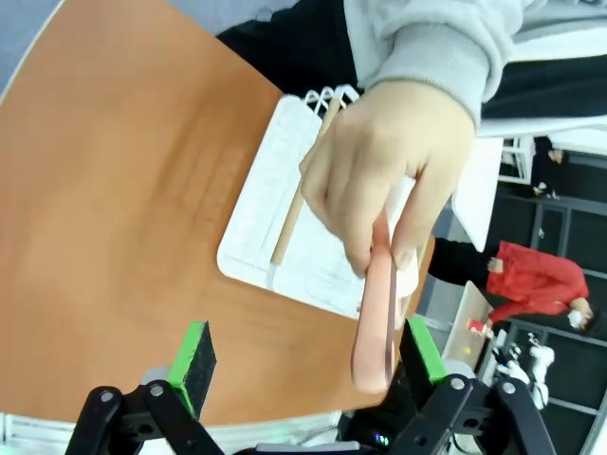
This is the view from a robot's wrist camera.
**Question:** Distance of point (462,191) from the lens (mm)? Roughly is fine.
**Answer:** From the lens, point (462,191) is about 1157mm away.

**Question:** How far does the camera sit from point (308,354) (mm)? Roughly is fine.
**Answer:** The range from the camera to point (308,354) is 710mm.

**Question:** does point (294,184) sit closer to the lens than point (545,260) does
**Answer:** yes

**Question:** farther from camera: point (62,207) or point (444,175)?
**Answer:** Comparing point (62,207) with point (444,175), the object at greater depth is point (62,207).

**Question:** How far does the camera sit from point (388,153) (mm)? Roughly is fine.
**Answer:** The picture puts point (388,153) at a depth of 200mm.

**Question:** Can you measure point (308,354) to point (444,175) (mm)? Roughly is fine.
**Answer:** A straight line from point (308,354) to point (444,175) would be 585mm long.

